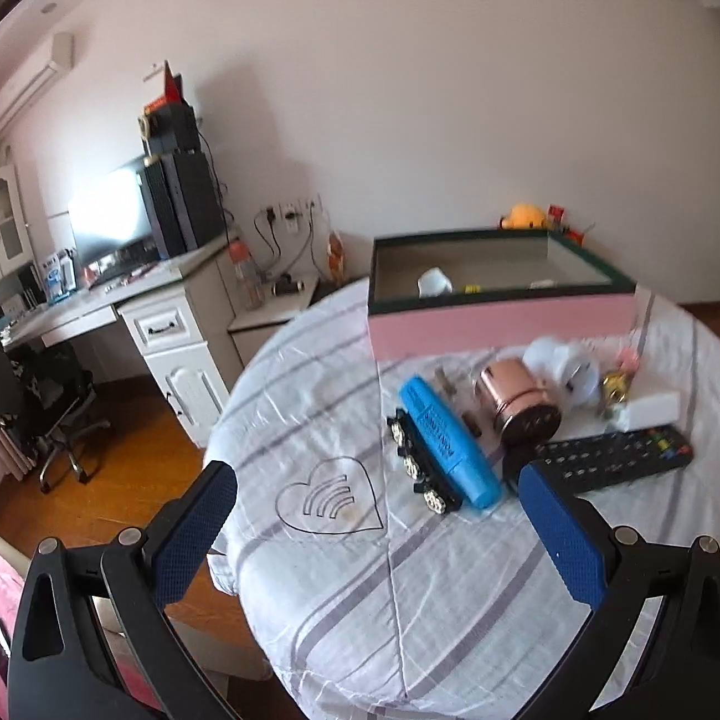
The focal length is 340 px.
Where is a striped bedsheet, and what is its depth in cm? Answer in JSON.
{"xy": [378, 606], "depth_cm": 13.8}
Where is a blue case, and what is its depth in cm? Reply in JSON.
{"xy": [452, 446], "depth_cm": 19.5}
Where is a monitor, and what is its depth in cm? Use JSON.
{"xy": [107, 216], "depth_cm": 105.3}
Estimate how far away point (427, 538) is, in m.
0.167
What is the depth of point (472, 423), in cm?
22.1
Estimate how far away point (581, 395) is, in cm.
21.2
